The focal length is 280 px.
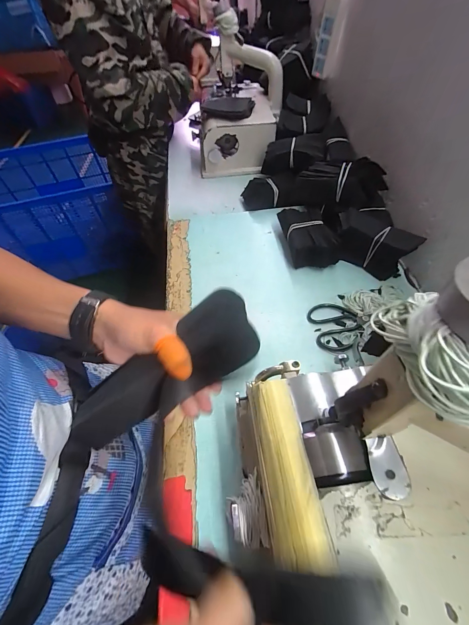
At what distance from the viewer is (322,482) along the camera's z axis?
276 mm

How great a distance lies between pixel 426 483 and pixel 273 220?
64.2 cm

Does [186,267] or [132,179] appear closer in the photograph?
[186,267]

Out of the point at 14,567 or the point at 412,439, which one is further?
the point at 412,439

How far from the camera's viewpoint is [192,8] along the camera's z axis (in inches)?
62.85

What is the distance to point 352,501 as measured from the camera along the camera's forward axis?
266mm

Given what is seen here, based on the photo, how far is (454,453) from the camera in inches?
11.27

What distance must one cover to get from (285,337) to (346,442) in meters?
0.268

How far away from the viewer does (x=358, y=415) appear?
249 millimetres

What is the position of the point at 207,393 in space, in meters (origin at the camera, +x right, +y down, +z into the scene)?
(-0.026, 0.080, 0.272)

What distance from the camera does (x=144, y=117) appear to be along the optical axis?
0.894m

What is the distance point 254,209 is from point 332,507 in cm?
71.0

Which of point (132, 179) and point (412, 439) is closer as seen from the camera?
point (412, 439)

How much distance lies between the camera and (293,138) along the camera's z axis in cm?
80.9

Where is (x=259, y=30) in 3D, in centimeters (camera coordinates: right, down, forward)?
(9.3, -105.5, 103.6)

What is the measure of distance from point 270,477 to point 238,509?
0.265 ft

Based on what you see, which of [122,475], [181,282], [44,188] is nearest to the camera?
[122,475]

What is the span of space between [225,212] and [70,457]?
0.707 m

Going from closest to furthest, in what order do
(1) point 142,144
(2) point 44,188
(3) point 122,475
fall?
(3) point 122,475, (1) point 142,144, (2) point 44,188

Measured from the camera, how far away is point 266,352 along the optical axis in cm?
53.1

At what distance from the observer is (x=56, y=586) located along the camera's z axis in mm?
242

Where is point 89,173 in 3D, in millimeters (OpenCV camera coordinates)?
(-969, -931, 1851)

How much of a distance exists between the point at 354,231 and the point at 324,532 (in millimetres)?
532
